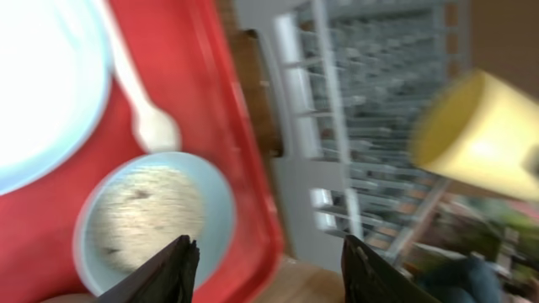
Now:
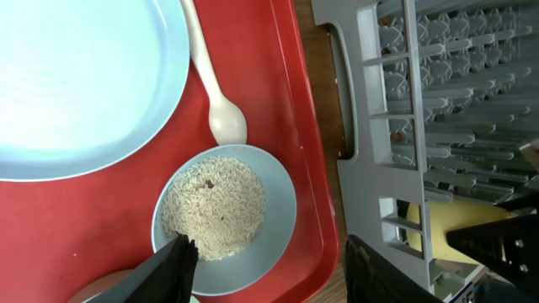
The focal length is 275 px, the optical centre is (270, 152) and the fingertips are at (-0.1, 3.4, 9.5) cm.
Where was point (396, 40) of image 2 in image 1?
[316, 45]
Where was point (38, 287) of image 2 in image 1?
out of view
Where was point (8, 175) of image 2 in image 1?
out of view
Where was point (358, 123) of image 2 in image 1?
[287, 122]
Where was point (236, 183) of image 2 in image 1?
[171, 191]
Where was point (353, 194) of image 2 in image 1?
[289, 188]
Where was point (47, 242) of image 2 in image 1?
out of view
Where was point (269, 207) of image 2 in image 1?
[207, 211]
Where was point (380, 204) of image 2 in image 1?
[311, 195]
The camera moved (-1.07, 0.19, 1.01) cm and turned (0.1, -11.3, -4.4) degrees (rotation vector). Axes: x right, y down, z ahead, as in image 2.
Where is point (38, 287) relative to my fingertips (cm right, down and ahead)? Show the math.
Same point in image 1: out of view, so can't triangulate
Depth ≈ 19.5 cm
Right of the camera ≈ -16.7 cm
Down from the camera ≈ 9.7 cm
From the fingertips = (right, down, depth) - fingertips = (-16.7, 9.7, 19.5) - (-0.1, 3.4, 9.5) = (-16.6, 6.3, 10.0) cm
Between the fingers? no
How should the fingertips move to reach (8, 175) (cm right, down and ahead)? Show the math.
Same point in image 1: out of view, so can't triangulate
Depth ≈ 16.4 cm
Right of the camera ≈ -15.9 cm
Down from the camera ≈ 1.4 cm
From the fingertips = (right, down, depth) - fingertips = (-15.9, 1.4, 16.4) - (-0.1, 3.4, 9.5) = (-15.8, -2.0, 6.9) cm
Between the fingers? no
